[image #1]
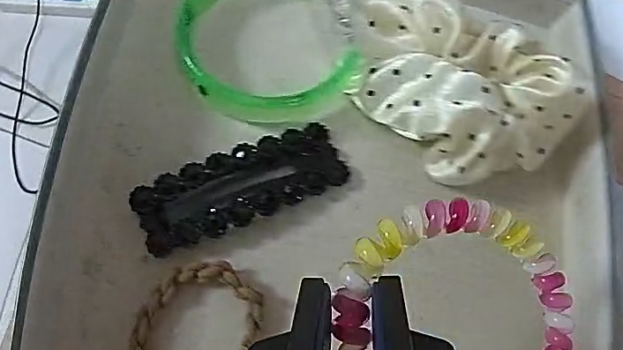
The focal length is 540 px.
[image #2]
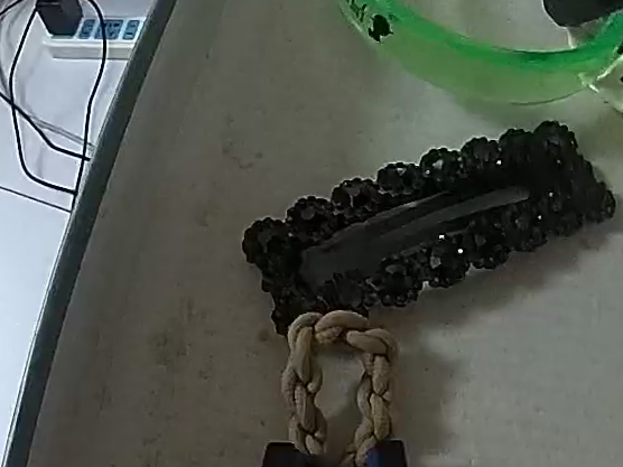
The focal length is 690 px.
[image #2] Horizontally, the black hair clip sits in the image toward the right.
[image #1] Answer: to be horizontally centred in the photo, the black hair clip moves right.
